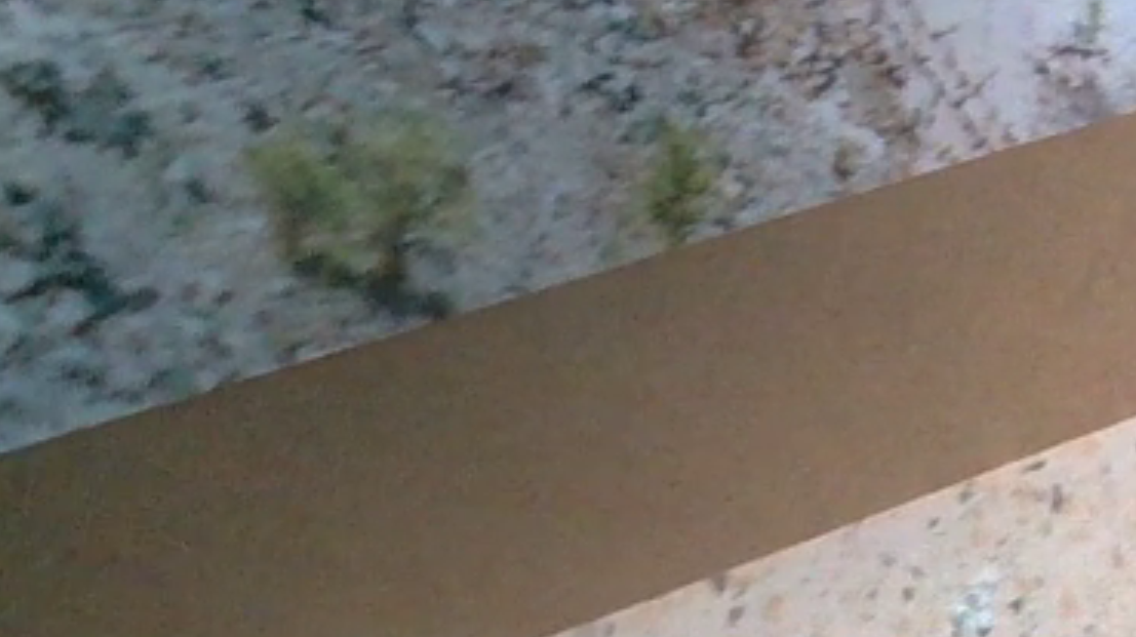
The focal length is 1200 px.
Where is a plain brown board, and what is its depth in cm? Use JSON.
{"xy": [155, 592], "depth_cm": 10.0}
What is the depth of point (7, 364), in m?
0.094
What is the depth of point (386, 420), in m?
0.109
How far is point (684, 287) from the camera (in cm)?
12.4
